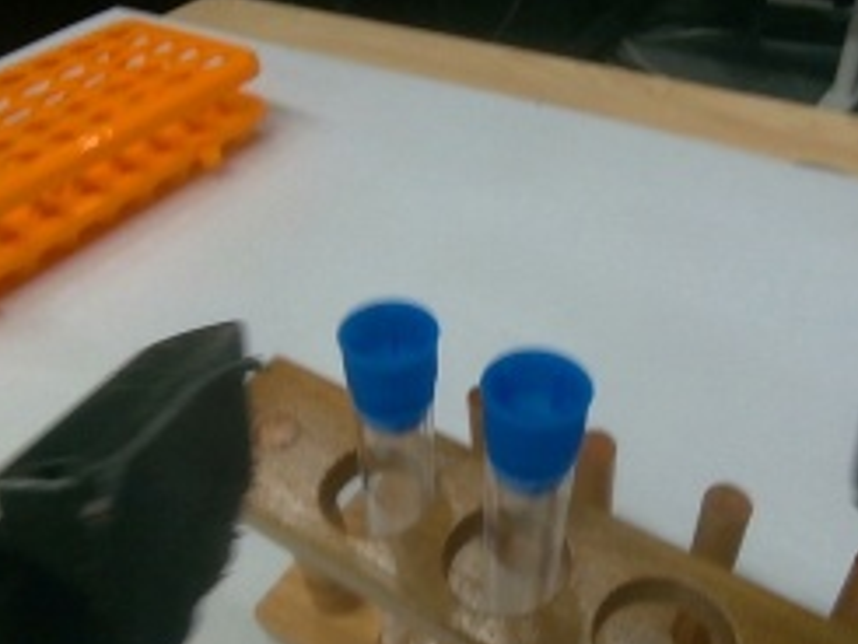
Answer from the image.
If the arm swaps the places of the blue cap located at (390, 330) and the blue-capped tube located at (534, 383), which way does the blue cap located at (390, 330) travel in the image, left or right?
[A] left
[B] right
[B]

Going straight to the blue-capped tube from the blue cap located at (390, 330), does the wrist move toward the image's right or left side?
[A] left
[B] right
[B]

